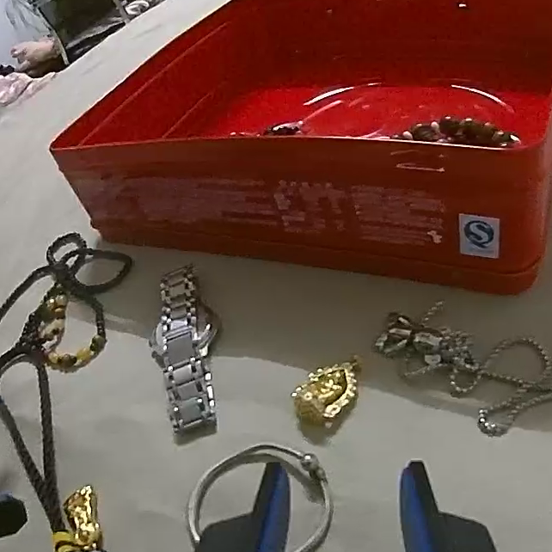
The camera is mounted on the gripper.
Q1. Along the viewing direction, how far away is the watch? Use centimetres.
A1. 21.7

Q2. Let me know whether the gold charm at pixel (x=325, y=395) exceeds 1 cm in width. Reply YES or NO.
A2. YES.

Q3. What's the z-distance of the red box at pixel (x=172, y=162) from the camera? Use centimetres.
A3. 20.9

